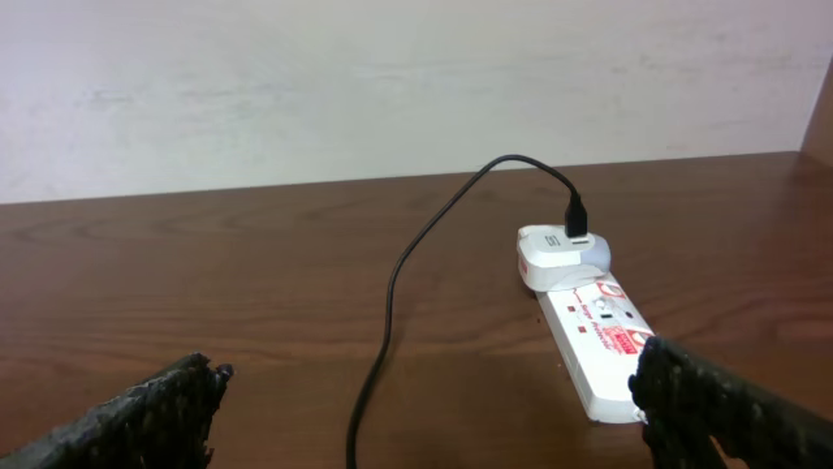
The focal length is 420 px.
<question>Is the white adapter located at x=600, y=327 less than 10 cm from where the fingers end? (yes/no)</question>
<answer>no</answer>
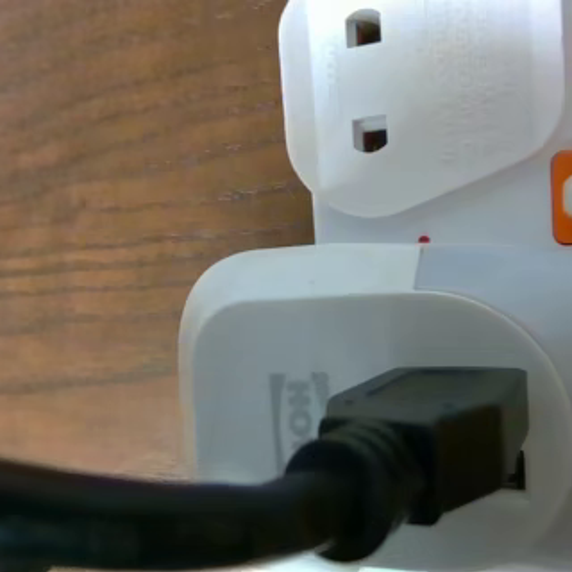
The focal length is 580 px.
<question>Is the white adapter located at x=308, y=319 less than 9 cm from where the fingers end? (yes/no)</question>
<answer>yes</answer>
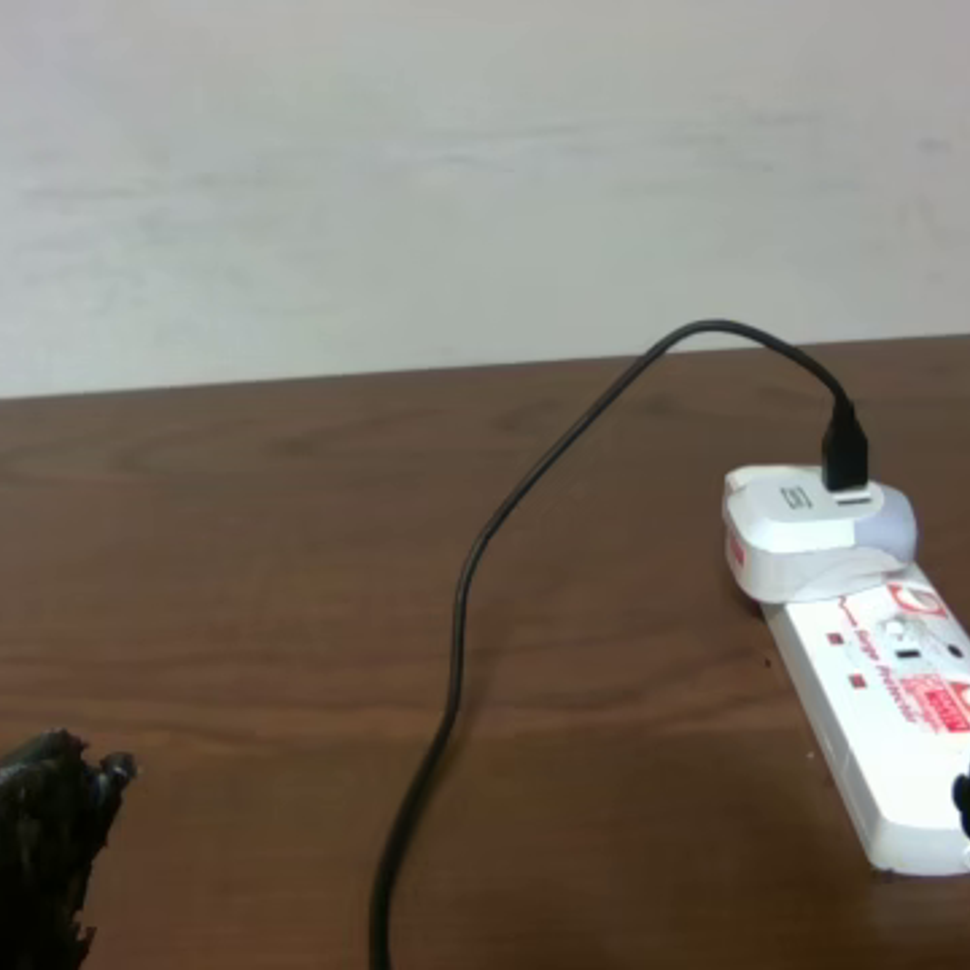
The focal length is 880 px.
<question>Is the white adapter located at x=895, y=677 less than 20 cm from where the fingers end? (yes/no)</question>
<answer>no</answer>
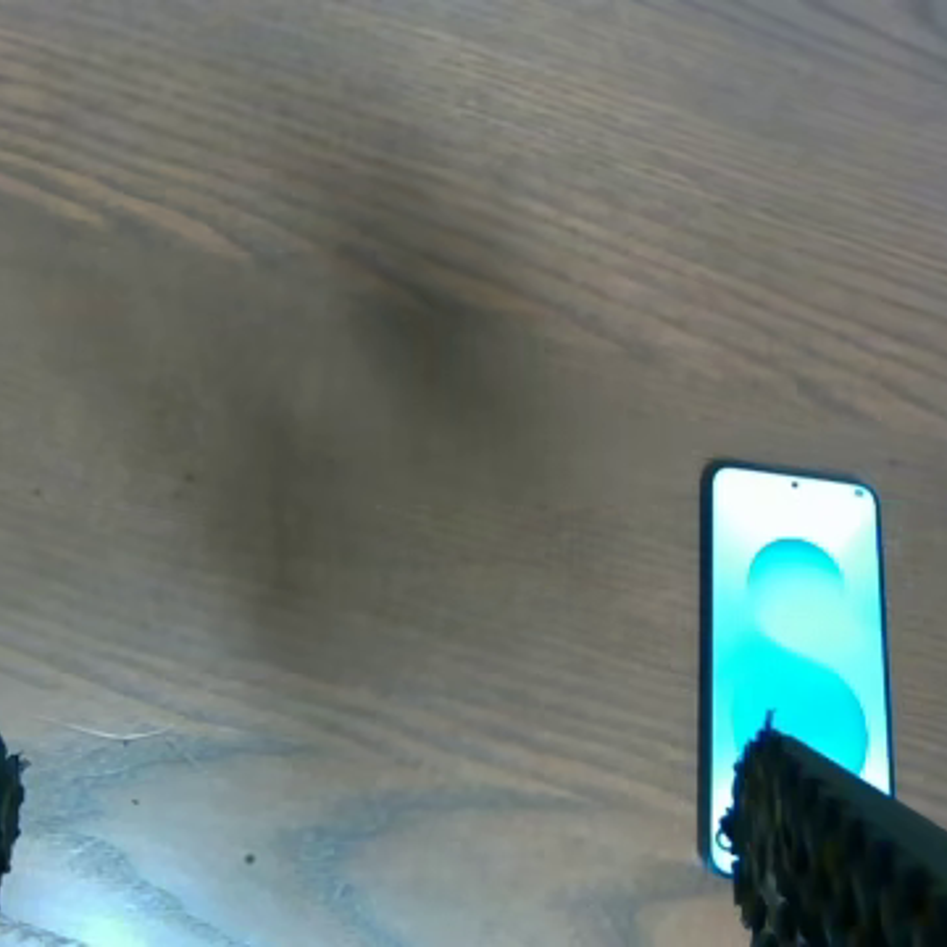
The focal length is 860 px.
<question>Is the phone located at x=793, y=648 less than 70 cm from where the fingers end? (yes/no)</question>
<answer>yes</answer>
